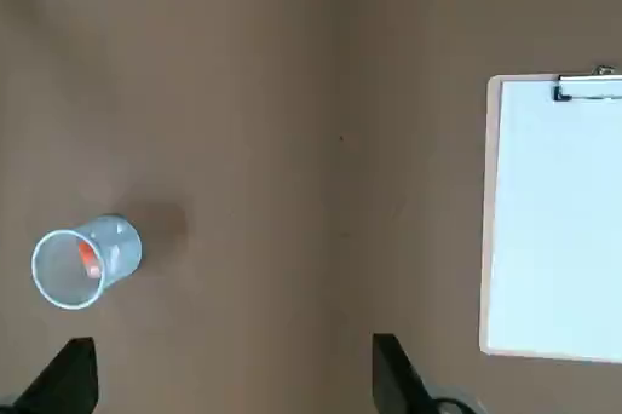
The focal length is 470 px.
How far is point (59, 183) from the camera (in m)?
0.61
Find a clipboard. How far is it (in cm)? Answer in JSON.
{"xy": [571, 214], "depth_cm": 49.8}
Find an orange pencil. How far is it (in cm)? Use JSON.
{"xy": [88, 258], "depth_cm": 55.3}
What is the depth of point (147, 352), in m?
0.61
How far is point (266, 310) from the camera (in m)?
0.57
